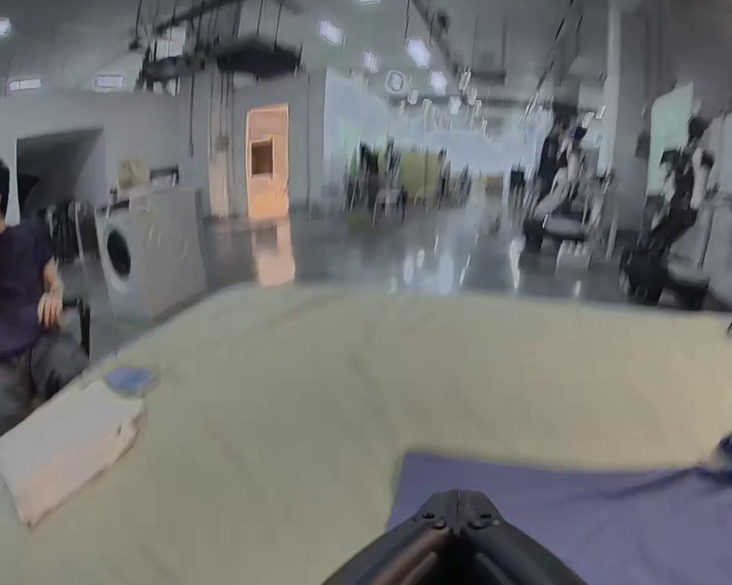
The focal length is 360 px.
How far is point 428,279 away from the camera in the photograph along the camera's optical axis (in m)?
2.925

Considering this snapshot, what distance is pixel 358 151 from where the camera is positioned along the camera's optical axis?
6.936 meters

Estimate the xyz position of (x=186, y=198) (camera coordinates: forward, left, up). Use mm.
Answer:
(2326, 1263, 661)

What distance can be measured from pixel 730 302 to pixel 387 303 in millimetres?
2897

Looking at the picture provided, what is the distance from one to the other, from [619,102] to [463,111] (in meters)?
2.981

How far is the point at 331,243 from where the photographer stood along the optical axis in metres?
4.446

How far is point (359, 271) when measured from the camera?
3.290 metres

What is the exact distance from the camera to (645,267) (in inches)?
79.50

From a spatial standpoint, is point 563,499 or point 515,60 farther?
point 515,60

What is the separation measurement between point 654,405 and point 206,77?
321.14 inches

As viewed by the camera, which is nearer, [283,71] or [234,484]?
[234,484]

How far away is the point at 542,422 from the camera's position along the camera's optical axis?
43.9cm

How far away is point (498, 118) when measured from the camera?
20.380 ft

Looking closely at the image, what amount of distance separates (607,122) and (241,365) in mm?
6065

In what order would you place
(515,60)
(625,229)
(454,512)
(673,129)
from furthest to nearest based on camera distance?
1. (515,60)
2. (625,229)
3. (673,129)
4. (454,512)

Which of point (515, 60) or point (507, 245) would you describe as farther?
point (515, 60)

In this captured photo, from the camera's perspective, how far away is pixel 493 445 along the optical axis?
1.339 feet

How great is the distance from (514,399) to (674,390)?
1.041 ft

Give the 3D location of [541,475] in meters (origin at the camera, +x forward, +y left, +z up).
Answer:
(0.347, -0.197, -0.215)

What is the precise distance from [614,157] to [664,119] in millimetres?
1685

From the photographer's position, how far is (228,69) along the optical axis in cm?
586.5

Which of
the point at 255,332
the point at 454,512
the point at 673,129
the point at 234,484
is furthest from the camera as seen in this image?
the point at 673,129

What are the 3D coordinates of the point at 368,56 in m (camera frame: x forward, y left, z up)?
(6.440, 0.235, 4.752)
